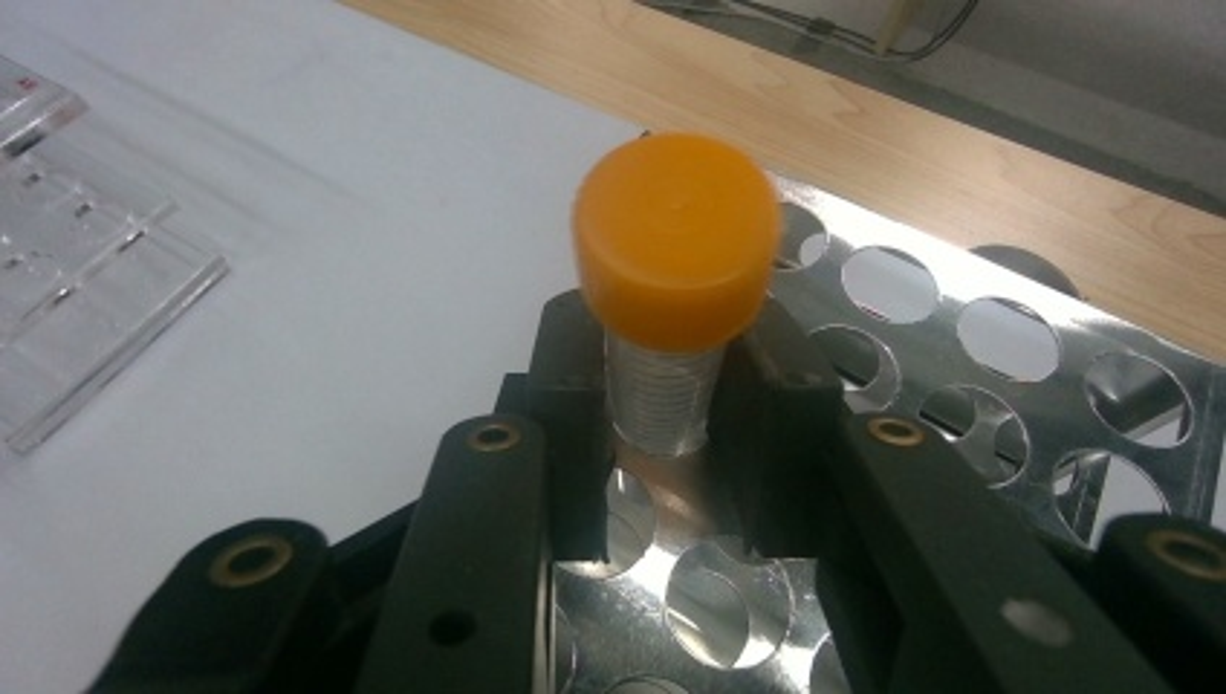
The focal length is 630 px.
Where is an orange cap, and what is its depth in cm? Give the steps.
Pixel: (675, 224)
Edge pixels: (676, 134), (676, 351)
Apparent span = 351 - 134 = 217 px
Physical span ≈ 2.0 cm
Distance = focal length * physical span / apparent span = 630 * 2.0 / 217 = 5.8 cm
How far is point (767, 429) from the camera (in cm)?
7.6
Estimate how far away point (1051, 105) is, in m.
1.28
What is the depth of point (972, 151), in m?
0.28
